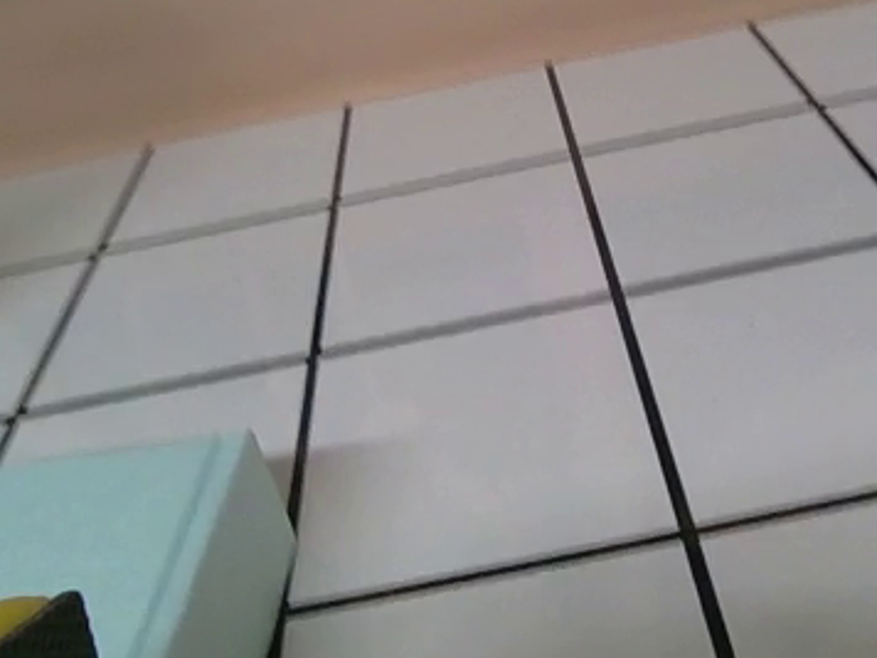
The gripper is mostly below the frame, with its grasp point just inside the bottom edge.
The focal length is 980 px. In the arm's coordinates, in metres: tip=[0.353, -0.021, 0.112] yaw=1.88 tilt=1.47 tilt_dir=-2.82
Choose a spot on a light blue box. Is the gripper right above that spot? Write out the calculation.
Light blue box: pixel (173, 540)
Going straight down, the gripper lands: below the image
Error right in the image ~ -0.089 m
Error up in the image ~ 0.080 m
Image right, in the arm's axes = (cos(yaw), sin(yaw)) = (cos(1.88), sin(1.88)) = (-0.304, 0.953)
Image up, in the arm's axes = (-sin(yaw), cos(yaw)) = (-0.953, -0.304)
Move = error right * image right + error up * image up = -0.089 * (-0.304, 0.953) + 0.080 * (-0.953, -0.304) = (-0.049, -0.109) m
New position = tip + move = (0.353, -0.021) + (-0.049, -0.109) = (0.304, -0.130) m
Length of the move = sqrt((-0.049)**2 + (-0.109)**2) = 0.120 m
Lined up (within 0.02 m)? 0.120 >= 0.02, so no
